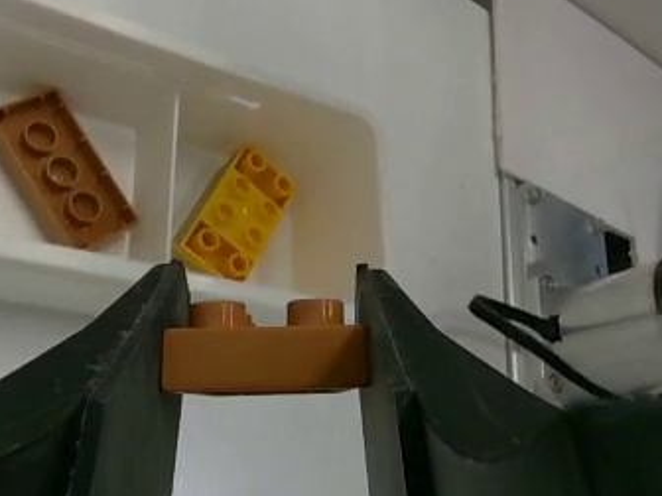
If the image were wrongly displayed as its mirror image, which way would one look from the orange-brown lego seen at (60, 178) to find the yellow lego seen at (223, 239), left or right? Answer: left
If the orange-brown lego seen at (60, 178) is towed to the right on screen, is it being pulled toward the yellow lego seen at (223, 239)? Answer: yes
